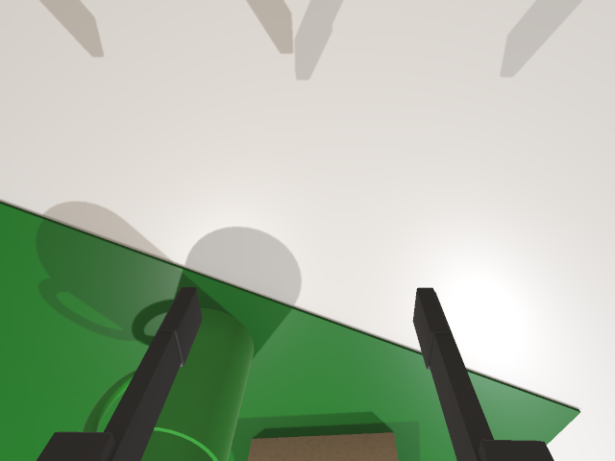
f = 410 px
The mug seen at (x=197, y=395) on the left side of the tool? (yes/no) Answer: Yes.
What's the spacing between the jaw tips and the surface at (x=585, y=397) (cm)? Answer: The gap is 32.6 centimeters.
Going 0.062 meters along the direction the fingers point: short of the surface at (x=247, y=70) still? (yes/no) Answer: Yes.
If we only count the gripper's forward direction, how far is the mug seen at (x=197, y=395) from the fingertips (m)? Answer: I'd say 0.032 meters.
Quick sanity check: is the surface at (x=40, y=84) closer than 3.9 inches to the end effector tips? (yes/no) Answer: No.
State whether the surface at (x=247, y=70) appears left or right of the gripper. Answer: Hmm, left.
